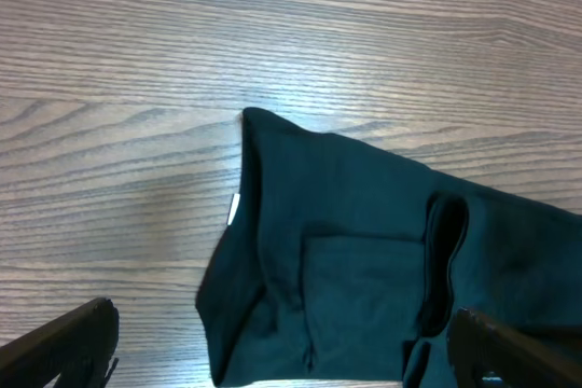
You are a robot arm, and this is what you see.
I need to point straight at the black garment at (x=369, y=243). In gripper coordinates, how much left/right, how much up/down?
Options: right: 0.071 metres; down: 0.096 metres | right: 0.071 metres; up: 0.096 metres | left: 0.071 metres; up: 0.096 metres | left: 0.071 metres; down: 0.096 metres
right: 0.071 metres; down: 0.096 metres
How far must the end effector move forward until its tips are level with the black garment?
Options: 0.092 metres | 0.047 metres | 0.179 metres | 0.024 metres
0.179 metres
